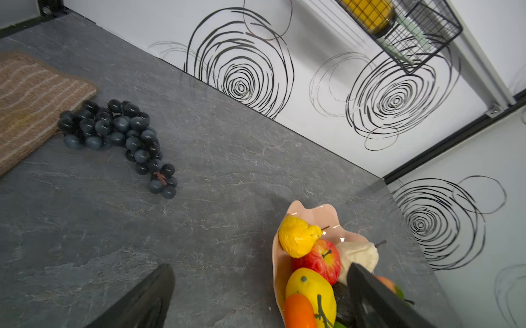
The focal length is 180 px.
The peach-pink scalloped bowl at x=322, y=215 sits on which side of the fingers, left or right?
Easy: right.
remaining end effector advance to the yellow plastic lemon at x=298, y=235? Round it.
0.13 m from the fingertips.
Still short of the peach-pink scalloped bowl after the jaws advance 0.1 m straight ahead? Reply YES or NO.
YES
Horizontal alignment with the yellow plastic lemon at x=298, y=235 requires moving which way, left or right?
Going by the photo, right.
